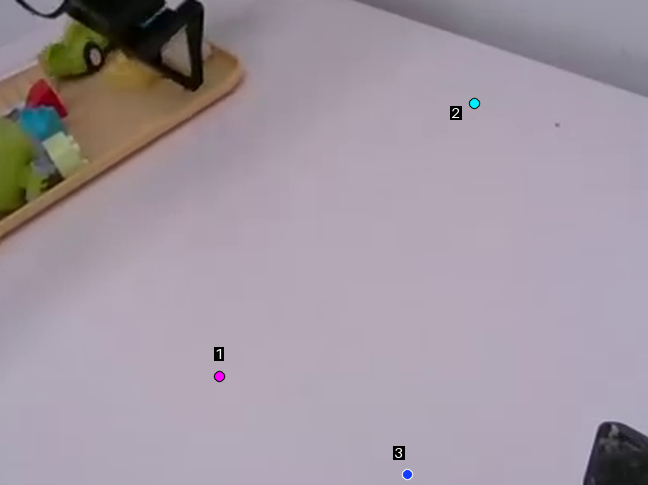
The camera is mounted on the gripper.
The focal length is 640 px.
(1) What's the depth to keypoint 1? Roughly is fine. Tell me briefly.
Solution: Somewhere near 35 cm.
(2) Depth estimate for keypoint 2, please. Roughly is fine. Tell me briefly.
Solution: Depth: 47 cm.
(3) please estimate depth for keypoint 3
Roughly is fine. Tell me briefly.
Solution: 29 cm.
